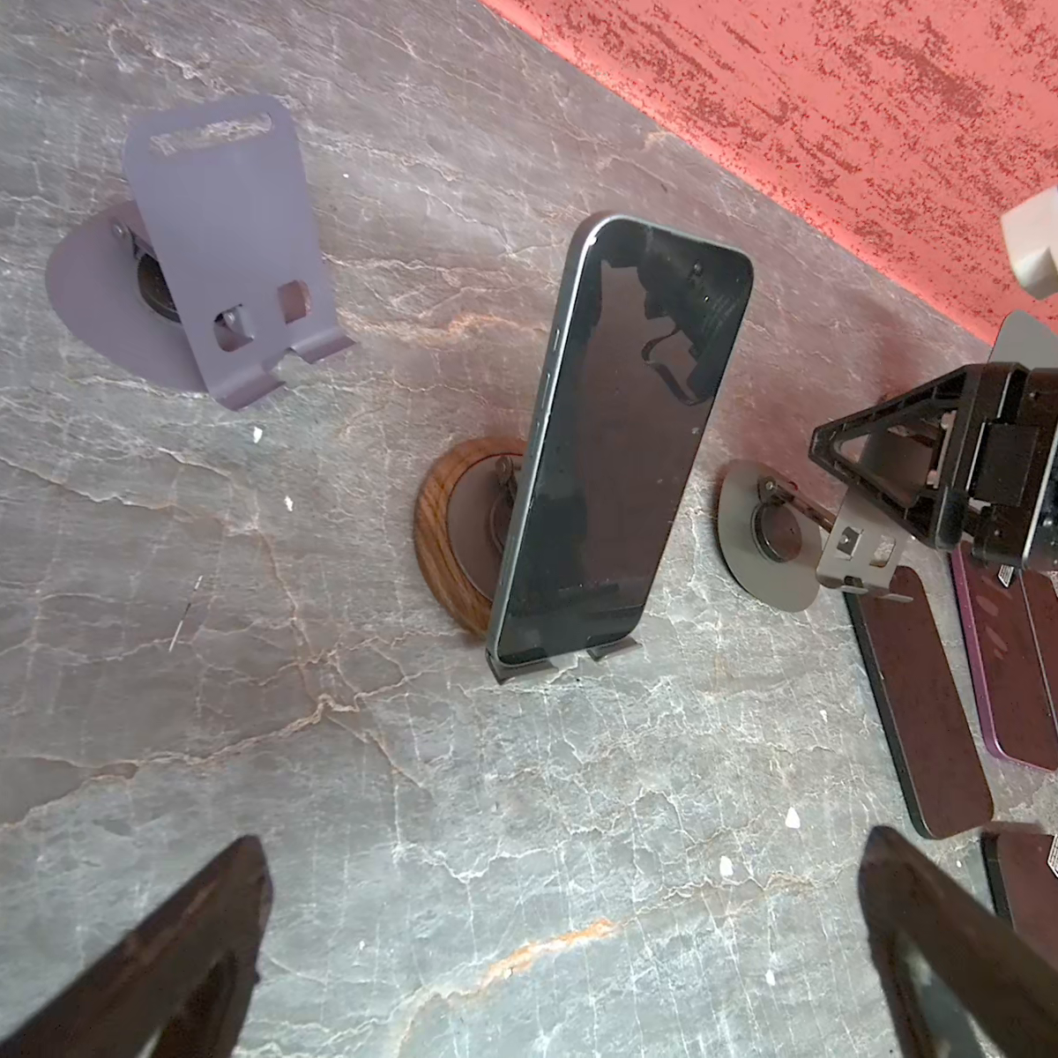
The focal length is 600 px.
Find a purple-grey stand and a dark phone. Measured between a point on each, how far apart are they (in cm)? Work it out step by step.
Purple-grey stand: pixel (186, 280), depth ≈ 19.1 cm
Dark phone: pixel (944, 787), depth ≈ 34.0 cm
Gap across the image ≈ 40.0 cm
Depth gap = 34.0 − 19.1 = 14.9 cm
Straight-line distance = √(gap across the image² + depth gap²) = √(40.0² + 14.9²) = 42.7 cm
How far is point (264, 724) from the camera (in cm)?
20.0
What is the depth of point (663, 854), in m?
0.250
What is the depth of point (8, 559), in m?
0.183
